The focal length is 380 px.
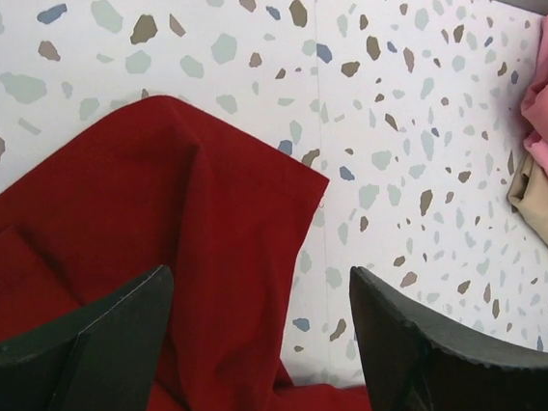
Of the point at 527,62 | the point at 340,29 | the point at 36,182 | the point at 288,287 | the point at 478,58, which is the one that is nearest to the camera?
the point at 36,182

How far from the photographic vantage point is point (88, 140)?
0.681ft

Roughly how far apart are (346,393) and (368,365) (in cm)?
18.4

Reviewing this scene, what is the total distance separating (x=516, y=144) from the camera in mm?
397

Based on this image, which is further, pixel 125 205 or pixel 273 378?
pixel 273 378

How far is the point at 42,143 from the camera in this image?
199mm

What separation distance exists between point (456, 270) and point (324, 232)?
161 millimetres

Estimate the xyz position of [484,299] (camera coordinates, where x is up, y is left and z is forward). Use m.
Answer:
(-0.096, -0.216, 0.376)

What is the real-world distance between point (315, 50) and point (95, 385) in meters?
0.257

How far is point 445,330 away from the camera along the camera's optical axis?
0.083m

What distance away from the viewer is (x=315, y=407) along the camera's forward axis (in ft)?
0.848

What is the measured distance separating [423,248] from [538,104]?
175 mm

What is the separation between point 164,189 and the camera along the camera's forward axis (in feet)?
0.742

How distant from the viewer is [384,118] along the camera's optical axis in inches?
12.17

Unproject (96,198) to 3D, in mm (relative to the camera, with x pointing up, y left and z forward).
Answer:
(4, 98, 209)

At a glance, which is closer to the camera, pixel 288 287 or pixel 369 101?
pixel 288 287

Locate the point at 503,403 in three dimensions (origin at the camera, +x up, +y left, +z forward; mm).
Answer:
(-27, -32, 51)

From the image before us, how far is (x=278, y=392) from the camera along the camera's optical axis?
250mm

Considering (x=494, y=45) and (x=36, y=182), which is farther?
(x=494, y=45)

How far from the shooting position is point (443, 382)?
67 mm

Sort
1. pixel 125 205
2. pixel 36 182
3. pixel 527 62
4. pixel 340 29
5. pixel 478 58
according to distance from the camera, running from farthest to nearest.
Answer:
pixel 527 62
pixel 478 58
pixel 340 29
pixel 125 205
pixel 36 182

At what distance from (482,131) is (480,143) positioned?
0.040 feet

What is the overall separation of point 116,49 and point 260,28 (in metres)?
0.096
